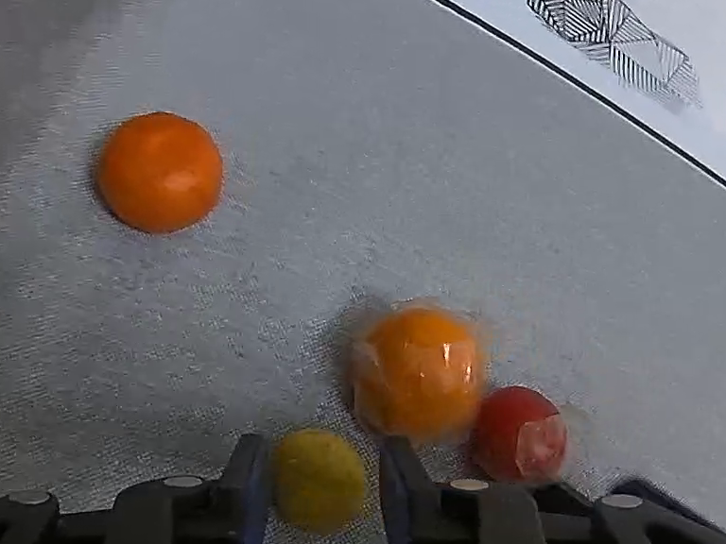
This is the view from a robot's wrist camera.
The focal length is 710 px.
the bare tangerine, width
Tell me briefly. It's about 4.0 centimetres across.
Q: distance between the small yellow fruit located at (x=319, y=480) and the wrapped red fruit located at (x=520, y=433)? Tell me briefly. About 6.8 centimetres, straight-line.
